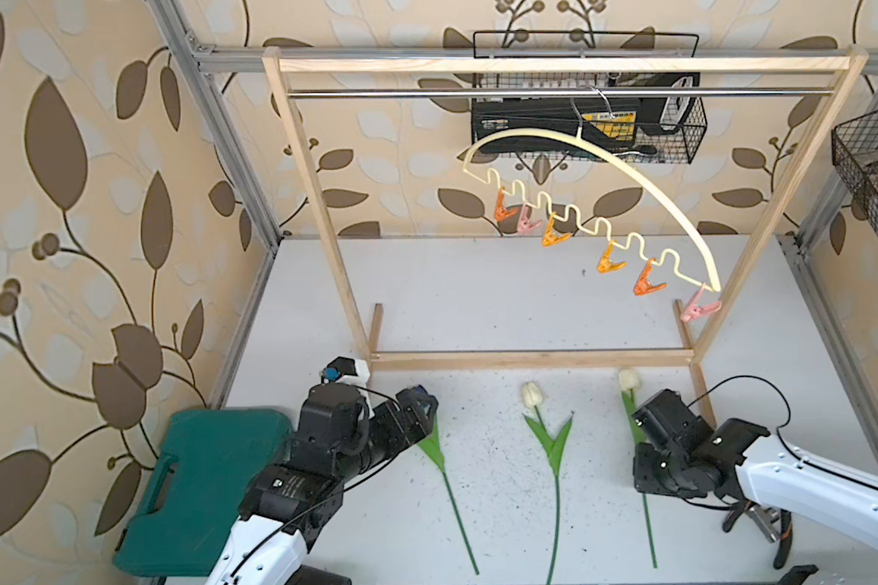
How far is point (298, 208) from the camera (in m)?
1.214
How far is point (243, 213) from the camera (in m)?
1.158
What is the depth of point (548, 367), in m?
1.016
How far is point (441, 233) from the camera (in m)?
1.255
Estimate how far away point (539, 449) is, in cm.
92.6
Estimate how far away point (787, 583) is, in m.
0.682
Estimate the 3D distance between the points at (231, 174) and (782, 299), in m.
1.130
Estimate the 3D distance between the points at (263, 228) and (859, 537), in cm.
115.9
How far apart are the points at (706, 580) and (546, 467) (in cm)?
27.7
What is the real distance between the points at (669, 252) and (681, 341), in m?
0.446
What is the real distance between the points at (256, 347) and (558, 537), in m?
0.666
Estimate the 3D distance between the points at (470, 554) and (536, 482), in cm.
14.7
